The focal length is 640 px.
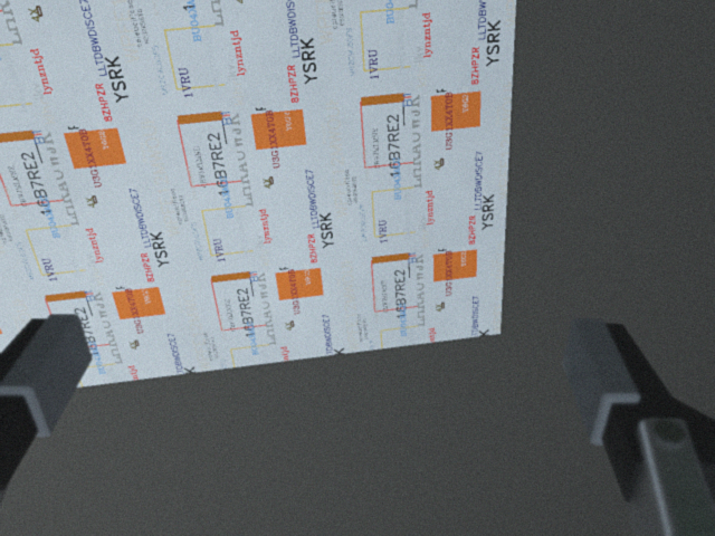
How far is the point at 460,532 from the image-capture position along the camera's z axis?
435 mm

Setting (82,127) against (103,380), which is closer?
(82,127)

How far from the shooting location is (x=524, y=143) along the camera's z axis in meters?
0.305

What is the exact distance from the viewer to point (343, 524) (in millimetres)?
418

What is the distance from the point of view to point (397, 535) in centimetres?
42.9

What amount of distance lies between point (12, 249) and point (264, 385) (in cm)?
14.4

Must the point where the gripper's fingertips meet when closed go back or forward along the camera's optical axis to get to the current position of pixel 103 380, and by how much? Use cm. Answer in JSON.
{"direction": "forward", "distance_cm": 21.4}

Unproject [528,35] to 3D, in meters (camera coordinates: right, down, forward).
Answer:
(0.075, -0.102, 0.280)

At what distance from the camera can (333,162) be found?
29.8 centimetres

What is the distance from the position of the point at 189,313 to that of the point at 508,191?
17.3 centimetres

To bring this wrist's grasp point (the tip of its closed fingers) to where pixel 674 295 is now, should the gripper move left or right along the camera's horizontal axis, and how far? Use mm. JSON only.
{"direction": "right", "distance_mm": 184}

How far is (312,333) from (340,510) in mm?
140

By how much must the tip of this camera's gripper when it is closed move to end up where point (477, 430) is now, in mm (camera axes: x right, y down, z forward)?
(80, 85, 264)

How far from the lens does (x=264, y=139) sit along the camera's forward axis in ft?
0.948

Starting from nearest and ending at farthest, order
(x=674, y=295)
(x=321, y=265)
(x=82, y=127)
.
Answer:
(x=82, y=127) → (x=321, y=265) → (x=674, y=295)

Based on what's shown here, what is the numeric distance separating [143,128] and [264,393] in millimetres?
159

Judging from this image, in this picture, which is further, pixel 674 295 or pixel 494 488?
pixel 494 488

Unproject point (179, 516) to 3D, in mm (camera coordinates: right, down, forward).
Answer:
(-111, 154, 397)

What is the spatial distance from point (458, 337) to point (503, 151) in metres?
0.108

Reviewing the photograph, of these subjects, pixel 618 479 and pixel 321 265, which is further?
pixel 321 265

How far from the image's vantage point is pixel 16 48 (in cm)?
25.9

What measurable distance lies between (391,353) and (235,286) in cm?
9.5

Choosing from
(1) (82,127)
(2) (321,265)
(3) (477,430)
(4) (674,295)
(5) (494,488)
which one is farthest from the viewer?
(5) (494,488)

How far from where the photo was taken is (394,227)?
0.318 m

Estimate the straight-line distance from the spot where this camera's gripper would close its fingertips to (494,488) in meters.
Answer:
0.333

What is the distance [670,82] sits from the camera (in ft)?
0.979

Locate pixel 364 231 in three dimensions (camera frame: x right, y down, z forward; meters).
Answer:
(0.004, -0.018, 0.317)
